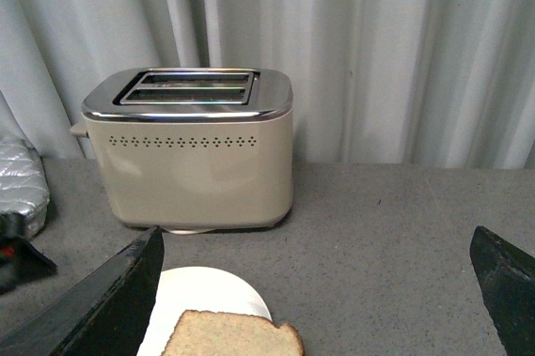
the plate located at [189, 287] along-axis offset from the fingertips (inches) = 8.4
wrist cam up-down from the tool axis to the plate (inches; positive means down) = 10.9
lateral correction for the plate = left
